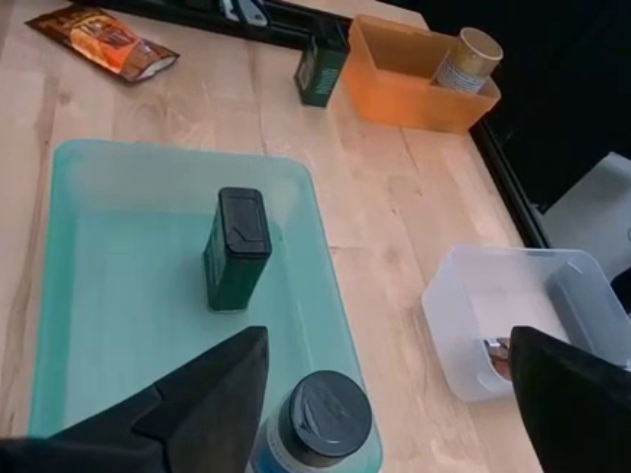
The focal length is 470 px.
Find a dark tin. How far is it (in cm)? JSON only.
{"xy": [238, 246], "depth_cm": 30.4}
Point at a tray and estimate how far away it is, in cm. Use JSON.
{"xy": [109, 311], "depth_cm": 33.3}
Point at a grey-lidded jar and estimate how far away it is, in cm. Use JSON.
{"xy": [311, 430], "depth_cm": 22.4}
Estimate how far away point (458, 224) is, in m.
0.528
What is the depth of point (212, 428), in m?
0.073
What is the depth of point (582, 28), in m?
1.346
